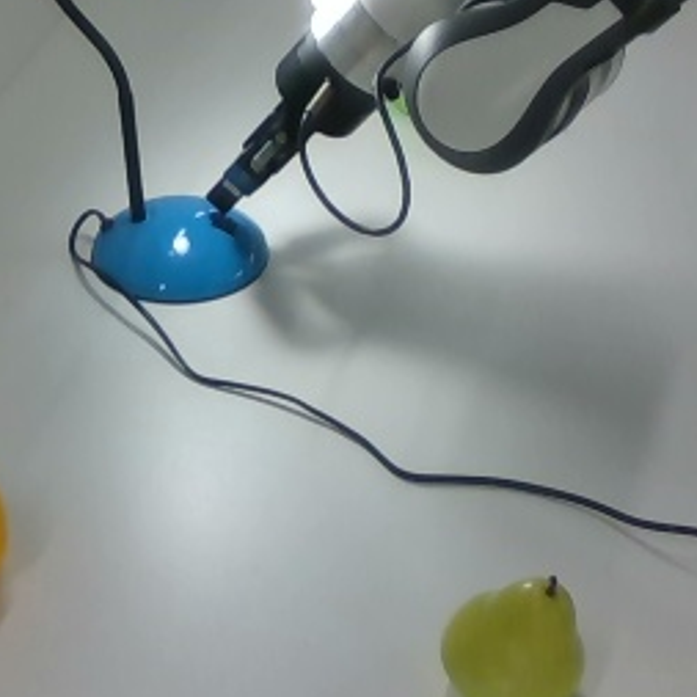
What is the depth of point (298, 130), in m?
1.196
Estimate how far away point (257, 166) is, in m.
1.201
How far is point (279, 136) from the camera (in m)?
1.205
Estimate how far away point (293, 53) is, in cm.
118.7
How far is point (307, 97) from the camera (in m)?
1.179
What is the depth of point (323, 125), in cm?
118.9
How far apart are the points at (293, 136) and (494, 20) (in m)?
0.229
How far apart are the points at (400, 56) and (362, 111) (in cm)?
6.5
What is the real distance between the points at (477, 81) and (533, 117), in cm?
3.9
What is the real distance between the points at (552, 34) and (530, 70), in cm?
2.4
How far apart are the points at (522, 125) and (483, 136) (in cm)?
2.4
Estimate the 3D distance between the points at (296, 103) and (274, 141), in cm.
3.5
